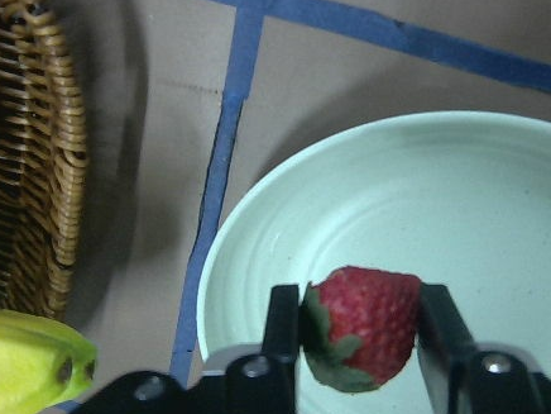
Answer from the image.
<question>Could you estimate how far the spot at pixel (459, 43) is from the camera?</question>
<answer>189 millimetres</answer>
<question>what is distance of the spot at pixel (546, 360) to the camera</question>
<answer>232 millimetres</answer>
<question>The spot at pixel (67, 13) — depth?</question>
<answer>219 millimetres</answer>
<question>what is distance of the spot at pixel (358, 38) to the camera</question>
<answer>196 millimetres</answer>
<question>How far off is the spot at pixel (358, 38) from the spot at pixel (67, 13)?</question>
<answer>107 millimetres</answer>
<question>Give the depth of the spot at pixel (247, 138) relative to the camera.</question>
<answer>225 millimetres</answer>
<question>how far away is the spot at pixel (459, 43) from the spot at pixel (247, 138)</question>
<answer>84 millimetres</answer>
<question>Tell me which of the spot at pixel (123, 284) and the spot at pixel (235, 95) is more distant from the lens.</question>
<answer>the spot at pixel (123, 284)</answer>
